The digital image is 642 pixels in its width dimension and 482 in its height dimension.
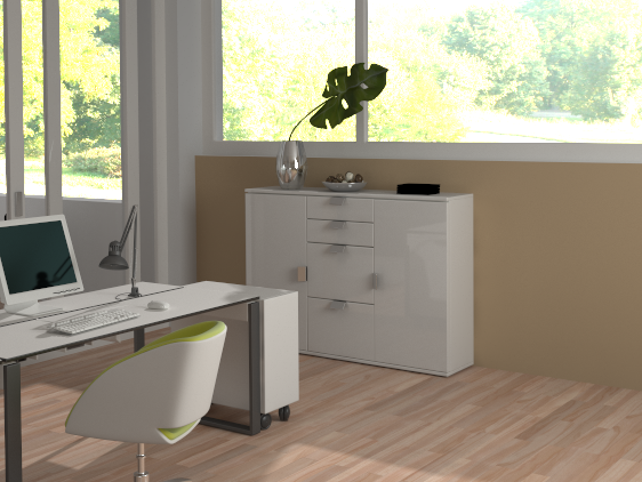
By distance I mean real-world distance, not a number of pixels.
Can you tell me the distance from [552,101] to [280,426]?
260cm

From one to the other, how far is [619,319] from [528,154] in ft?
3.64

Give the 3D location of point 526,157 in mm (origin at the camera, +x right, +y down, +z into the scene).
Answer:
(1261, -524, 6303)

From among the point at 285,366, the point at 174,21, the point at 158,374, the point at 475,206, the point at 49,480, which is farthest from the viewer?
the point at 174,21

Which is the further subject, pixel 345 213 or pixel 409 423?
pixel 345 213

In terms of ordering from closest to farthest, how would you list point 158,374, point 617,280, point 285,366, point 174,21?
point 158,374
point 285,366
point 617,280
point 174,21

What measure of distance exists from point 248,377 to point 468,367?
1887 millimetres

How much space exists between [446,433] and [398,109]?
2431 millimetres

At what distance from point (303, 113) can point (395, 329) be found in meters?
1.76

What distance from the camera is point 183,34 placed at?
24.3ft

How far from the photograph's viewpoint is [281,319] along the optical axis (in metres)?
5.19

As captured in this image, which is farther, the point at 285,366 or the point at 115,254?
the point at 285,366

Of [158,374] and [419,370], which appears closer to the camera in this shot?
[158,374]

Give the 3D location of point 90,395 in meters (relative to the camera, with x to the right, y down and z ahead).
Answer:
(-0.84, 0.56, 3.67)

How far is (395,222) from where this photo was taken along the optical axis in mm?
6314

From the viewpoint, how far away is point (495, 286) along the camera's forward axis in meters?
6.42

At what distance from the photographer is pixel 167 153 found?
24.7ft

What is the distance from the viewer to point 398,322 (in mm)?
6385

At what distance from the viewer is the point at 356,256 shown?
6495 millimetres

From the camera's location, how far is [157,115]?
741cm

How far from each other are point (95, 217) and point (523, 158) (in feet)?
9.52

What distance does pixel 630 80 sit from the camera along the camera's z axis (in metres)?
5.94

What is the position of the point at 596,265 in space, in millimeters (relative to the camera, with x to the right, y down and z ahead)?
(1606, 135, 6059)
